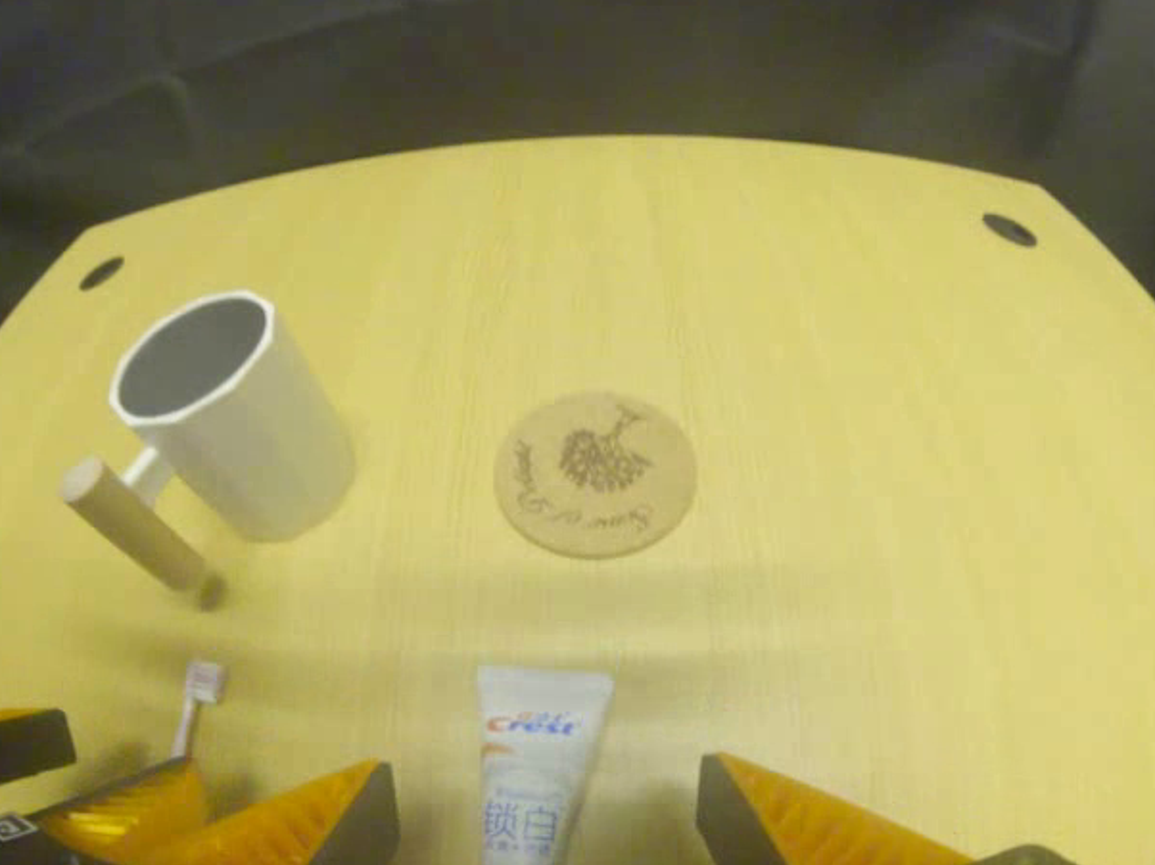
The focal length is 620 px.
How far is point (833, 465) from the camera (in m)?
0.284
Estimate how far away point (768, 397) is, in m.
0.311
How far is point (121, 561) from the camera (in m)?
0.273
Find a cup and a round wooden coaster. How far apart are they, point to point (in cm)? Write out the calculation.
Cup: at (217, 397), depth ≈ 19.4 cm
Round wooden coaster: at (593, 465), depth ≈ 28.9 cm
Difference across the image ≈ 14.0 cm
Depth difference = 28.9 - 19.4 = 9.5 cm
Straight-line distance = sqrt(difference across the image^2 + depth difference^2) = sqrt(14.0^2 + 9.5^2) = 16.9 cm
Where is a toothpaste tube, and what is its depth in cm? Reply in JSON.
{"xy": [542, 708], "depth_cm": 20.9}
